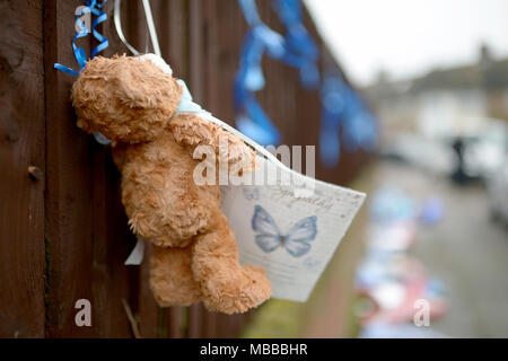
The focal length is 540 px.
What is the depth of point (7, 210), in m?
0.417
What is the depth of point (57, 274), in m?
0.459
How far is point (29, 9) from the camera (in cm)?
42.8
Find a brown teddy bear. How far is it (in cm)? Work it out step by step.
Pixel: (169, 182)
Opposite edges: (106, 58), (230, 313)
Apparent span = sqrt((230 - 106)**2 + (313 - 58)**2) = 284 px
Real span ~ 23.0 cm
Distance from the camera = focal length * real span / apparent span = 540 * 23.0 / 284 = 43.7 cm
